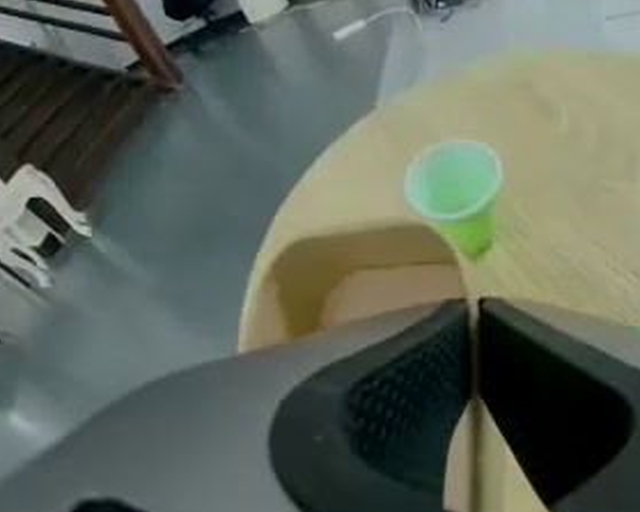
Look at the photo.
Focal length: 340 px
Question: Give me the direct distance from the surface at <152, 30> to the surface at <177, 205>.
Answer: 1814 millimeters

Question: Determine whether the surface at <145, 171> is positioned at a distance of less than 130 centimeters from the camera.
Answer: no

